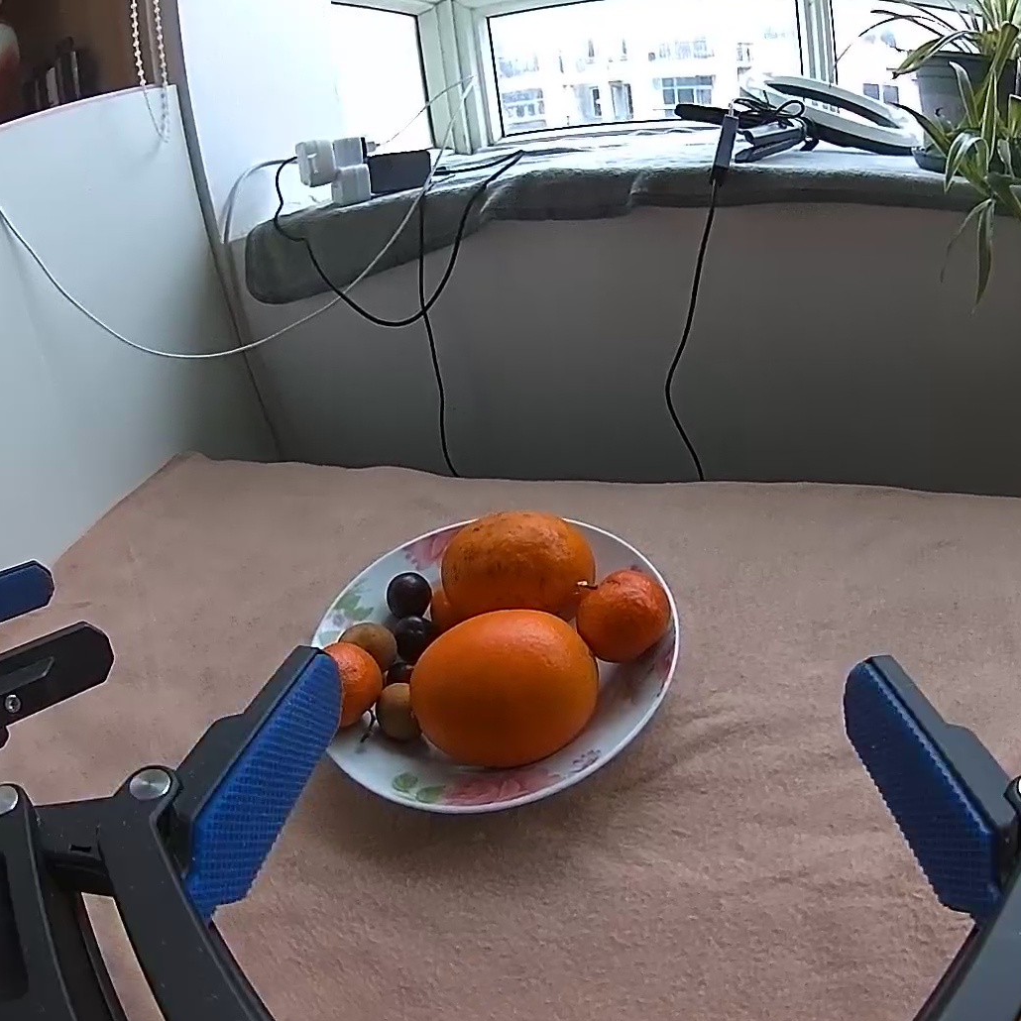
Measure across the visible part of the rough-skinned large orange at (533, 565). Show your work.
Physical span ≈ 7.0 cm
Opposite edges: (441, 571), (595, 562)
Span in pixels = √((595 - 441)² + (571 - 562)²) = 154 px
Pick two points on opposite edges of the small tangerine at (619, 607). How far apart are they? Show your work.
Physical span ≈ 3.8 cm
Opposite edges: (606, 573), (639, 657)
Span in pixels = √((639 - 606)² + (657 - 573)²) = 90 px
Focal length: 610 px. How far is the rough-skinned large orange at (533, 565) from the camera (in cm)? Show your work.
Distance = focal length · physical span / span in pixels = 610 · 7.0 / 154 = 27.7 cm
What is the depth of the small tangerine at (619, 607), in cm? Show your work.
Distance = focal length · physical span / span in pixels = 610 · 3.8 / 90 = 25.8 cm
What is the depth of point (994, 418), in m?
0.460
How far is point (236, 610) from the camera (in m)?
0.347
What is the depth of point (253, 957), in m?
0.163
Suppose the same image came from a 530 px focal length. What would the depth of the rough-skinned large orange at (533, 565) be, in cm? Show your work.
Distance = focal length · physical span / span in pixels = 530 · 7.0 / 154 = 24.1 cm
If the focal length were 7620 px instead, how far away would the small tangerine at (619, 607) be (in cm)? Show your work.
Distance = focal length · physical span / span in pixels = 7620 · 3.8 / 90 = 321.7 cm
